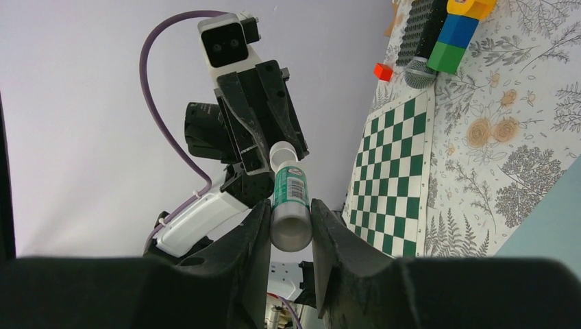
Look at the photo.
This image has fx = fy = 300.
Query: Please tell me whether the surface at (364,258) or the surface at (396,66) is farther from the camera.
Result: The surface at (396,66)
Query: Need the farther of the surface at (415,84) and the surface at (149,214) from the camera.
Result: The surface at (149,214)
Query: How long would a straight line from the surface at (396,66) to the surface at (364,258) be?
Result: Roughly 65.3 cm
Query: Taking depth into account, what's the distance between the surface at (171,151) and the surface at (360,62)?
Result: Roughly 57.0 cm
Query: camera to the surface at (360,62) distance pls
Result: Roughly 79.0 cm
